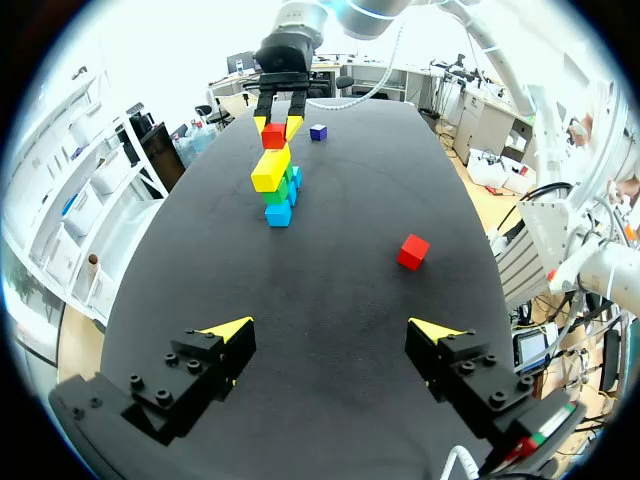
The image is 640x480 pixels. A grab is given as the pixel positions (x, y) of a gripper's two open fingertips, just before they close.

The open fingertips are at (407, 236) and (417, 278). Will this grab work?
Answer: Yes

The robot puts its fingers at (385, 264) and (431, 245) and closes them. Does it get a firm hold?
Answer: Yes

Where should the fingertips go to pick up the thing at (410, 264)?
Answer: [[395, 246], [427, 265]]

